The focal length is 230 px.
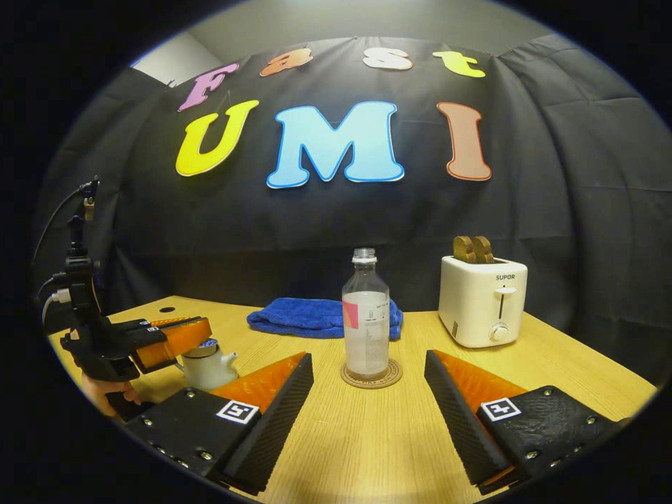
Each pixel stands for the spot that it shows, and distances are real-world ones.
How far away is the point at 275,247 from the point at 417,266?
0.349 meters

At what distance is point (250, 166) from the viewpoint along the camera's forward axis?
0.541 m

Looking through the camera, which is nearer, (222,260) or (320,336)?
(320,336)

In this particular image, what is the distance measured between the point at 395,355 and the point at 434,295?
0.244 meters

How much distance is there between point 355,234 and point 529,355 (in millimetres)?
447

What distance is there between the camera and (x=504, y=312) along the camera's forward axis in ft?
0.825

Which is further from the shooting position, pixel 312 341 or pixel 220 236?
pixel 220 236

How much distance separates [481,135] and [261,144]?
603 mm

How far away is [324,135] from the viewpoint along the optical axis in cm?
50.4

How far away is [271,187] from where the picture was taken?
0.534 meters

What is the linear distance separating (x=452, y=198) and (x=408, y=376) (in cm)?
44.3

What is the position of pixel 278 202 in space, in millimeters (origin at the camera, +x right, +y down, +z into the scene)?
(-145, -139, 536)

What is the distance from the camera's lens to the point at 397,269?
50.4 cm

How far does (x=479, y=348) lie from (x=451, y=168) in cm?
45.9

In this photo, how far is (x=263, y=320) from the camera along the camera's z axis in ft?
1.444

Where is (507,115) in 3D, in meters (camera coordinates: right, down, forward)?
(0.500, -0.494, 0.417)

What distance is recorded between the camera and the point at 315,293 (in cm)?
55.3

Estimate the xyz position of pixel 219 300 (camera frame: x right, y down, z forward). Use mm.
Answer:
(-373, 166, 630)

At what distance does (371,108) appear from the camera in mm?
483

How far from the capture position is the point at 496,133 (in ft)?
1.424

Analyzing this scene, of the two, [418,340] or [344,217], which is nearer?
[418,340]
